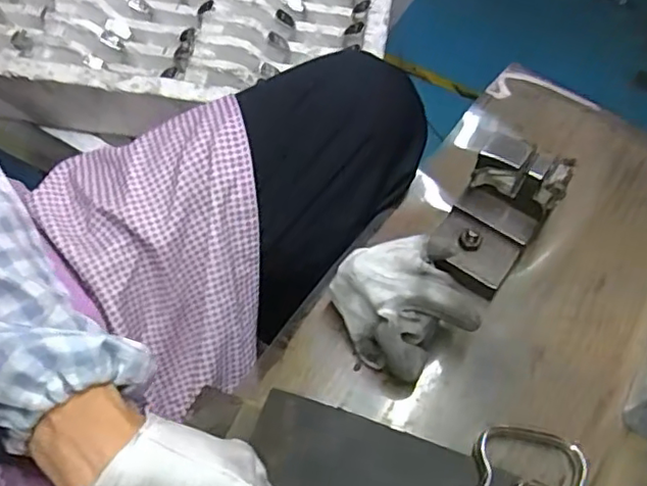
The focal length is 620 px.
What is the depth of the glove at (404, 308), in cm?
42.6
